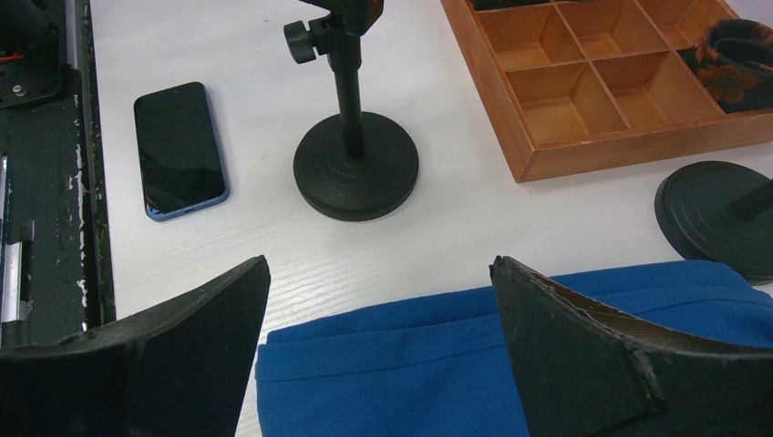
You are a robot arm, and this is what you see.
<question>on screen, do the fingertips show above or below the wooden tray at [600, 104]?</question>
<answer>Below.</answer>
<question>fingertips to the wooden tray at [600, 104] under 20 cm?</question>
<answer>No.</answer>
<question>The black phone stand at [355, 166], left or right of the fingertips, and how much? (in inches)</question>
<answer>Left 0.9 in.</answer>
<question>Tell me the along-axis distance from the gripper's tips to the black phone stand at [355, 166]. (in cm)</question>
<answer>17.2 cm.</answer>
